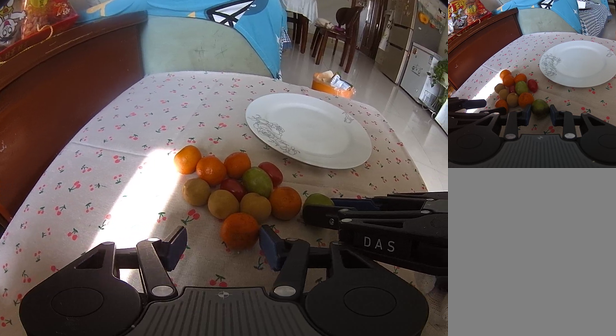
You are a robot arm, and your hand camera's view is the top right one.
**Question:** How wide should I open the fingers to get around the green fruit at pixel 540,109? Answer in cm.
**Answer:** 3.1 centimetres

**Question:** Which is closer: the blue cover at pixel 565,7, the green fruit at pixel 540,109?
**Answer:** The green fruit

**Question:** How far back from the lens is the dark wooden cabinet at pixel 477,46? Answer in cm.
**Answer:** 35.6 centimetres

